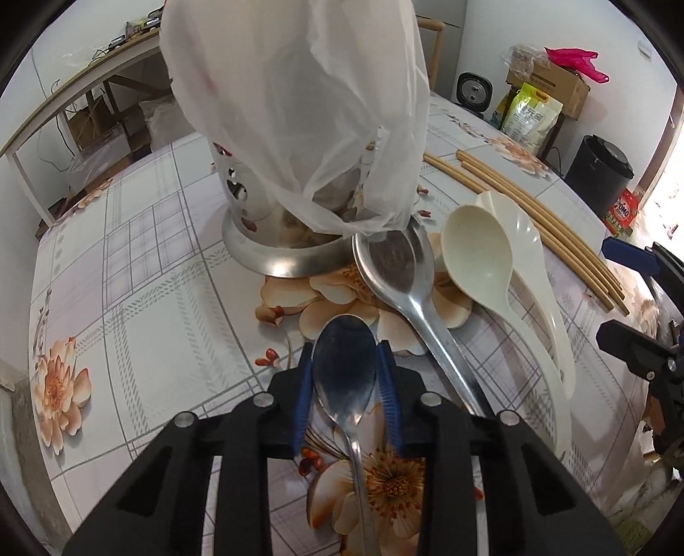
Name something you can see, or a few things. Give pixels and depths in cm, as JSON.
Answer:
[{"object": "floral tablecloth", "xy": [128, 308], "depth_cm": 14.1}, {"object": "white plastic bag", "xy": [295, 99], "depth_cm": 6.9}, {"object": "steel utensil holder", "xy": [274, 252], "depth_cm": 15.2}, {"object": "small steel spoon", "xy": [344, 377], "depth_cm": 11.1}]

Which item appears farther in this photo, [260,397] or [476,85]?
[476,85]

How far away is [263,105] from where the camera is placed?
7.0cm

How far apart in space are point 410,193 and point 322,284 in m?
0.071

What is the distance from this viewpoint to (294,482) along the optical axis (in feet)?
0.315

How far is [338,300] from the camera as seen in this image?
0.486ft

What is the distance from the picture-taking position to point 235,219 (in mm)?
149

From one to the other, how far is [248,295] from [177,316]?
49 millimetres

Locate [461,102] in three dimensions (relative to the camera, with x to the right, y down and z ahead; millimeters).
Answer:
(777, -1219, 1275)

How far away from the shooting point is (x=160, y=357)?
125 mm

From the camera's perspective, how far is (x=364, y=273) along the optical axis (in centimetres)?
13.9

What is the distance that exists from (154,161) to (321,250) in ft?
0.899

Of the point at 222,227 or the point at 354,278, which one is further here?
the point at 222,227

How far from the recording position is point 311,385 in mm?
102

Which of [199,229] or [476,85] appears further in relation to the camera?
[476,85]

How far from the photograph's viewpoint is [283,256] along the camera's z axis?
0.499ft

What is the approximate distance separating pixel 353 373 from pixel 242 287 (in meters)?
0.086

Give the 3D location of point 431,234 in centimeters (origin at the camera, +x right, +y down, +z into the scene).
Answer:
(6.3, -3.8, 17.7)
